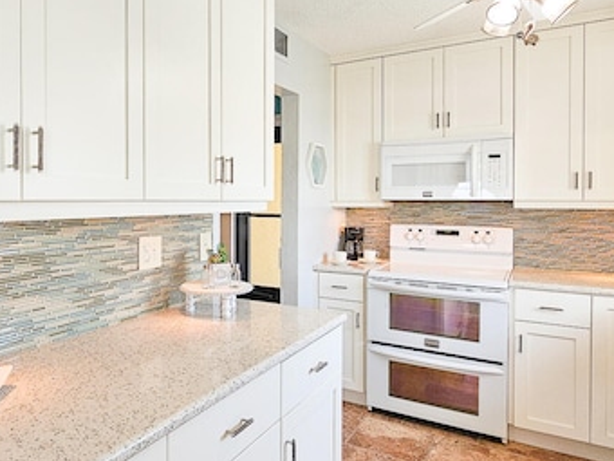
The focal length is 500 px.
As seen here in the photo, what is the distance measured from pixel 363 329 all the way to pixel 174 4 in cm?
243

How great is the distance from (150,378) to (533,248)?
9.69 feet

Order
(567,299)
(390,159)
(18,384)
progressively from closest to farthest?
1. (18,384)
2. (567,299)
3. (390,159)

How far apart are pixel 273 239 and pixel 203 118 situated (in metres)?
2.97

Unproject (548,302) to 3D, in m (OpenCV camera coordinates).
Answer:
(1.24, 0.38, 2.97)

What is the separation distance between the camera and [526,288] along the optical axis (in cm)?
300

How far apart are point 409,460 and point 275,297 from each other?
2032 millimetres

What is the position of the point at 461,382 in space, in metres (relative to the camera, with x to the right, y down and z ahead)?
(0.84, 0.86, 3.11)

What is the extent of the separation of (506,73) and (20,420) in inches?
126

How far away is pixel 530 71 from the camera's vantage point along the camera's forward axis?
3.21 m

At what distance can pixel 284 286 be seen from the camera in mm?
3267

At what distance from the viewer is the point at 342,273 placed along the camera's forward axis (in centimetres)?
339

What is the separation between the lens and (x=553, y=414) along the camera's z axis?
2.99 metres

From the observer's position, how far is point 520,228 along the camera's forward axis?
3560 mm

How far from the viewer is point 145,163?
1.37 metres

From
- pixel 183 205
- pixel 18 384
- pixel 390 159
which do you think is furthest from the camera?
pixel 390 159

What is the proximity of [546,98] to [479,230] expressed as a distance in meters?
0.90

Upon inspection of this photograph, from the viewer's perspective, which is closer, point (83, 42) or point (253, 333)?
point (83, 42)

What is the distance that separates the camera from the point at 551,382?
9.78 ft

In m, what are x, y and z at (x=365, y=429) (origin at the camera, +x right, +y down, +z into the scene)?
(0.31, 1.17, 3.11)

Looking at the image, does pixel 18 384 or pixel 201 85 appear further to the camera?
pixel 201 85

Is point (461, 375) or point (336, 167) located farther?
point (336, 167)

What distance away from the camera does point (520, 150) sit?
10.7ft
